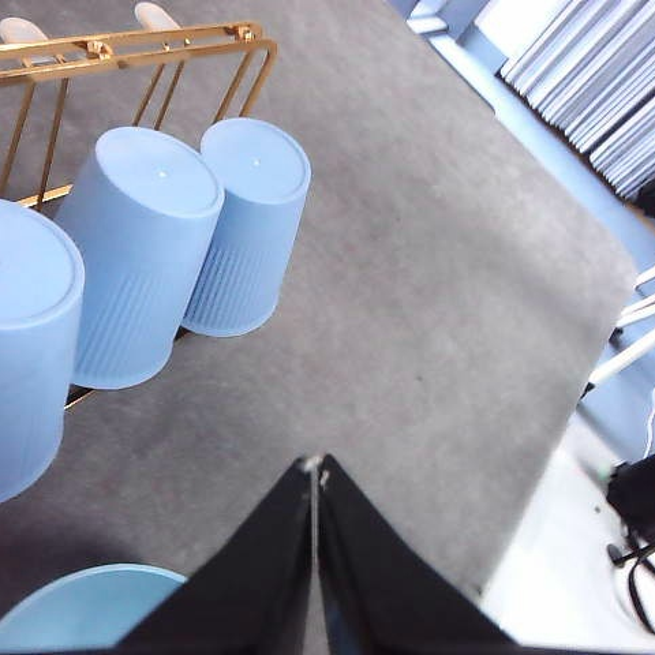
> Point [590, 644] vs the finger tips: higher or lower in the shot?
lower
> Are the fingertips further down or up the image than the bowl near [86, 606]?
up
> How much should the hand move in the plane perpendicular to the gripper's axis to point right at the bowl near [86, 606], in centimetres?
left: 9.7 centimeters / down: 13.2 centimeters
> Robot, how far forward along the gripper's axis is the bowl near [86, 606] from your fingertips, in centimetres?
about 10.1 centimeters
